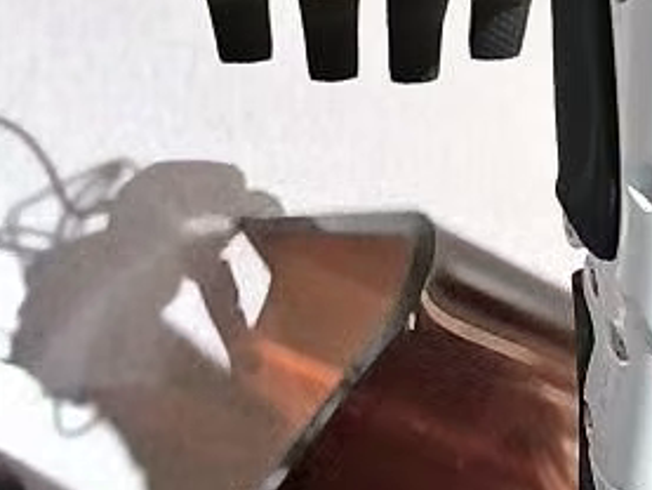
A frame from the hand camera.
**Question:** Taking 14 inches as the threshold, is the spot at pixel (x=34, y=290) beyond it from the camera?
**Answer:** yes

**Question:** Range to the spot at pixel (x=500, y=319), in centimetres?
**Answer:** 24 centimetres

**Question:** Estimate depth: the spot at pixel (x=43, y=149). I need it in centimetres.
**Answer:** 52 centimetres

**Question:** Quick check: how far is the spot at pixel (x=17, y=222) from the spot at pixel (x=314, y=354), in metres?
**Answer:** 0.22 metres

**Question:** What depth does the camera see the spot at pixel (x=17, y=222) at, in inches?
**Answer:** 20 inches

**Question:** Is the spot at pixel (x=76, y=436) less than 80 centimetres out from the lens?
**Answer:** yes

